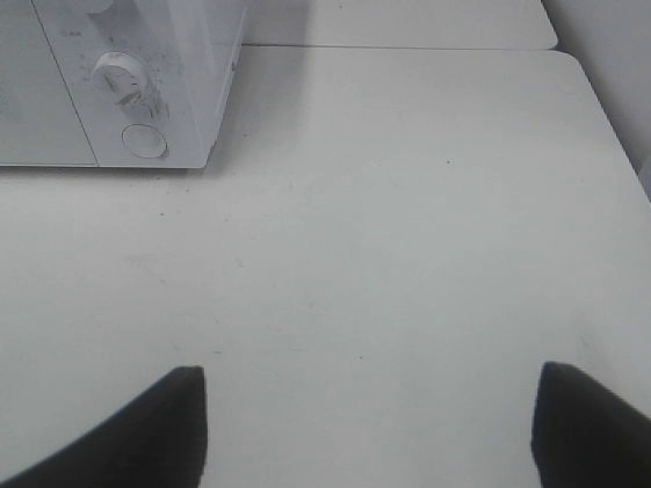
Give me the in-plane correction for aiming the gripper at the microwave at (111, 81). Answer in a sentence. In the plane at right angles to the fingers, the tool must move to align with the microwave by 18.4 cm to the left and 3.8 cm up.
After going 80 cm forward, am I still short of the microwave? No.
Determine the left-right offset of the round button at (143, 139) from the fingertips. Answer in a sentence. The arm's lateral step to align the jaws with the round button at (143, 139) is 18.3 cm to the left.
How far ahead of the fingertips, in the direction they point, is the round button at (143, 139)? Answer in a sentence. The forward offset of the round button at (143, 139) from the gripper's fingertips along the gripper's axis is 39.4 cm.
